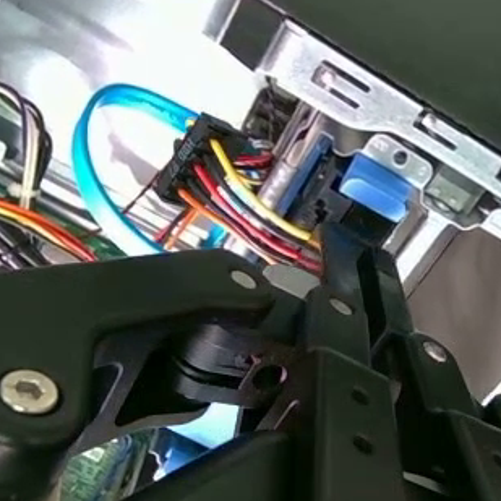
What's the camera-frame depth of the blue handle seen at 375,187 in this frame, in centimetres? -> approx. 15.1 cm
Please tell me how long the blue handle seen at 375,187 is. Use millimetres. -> approx. 17 mm
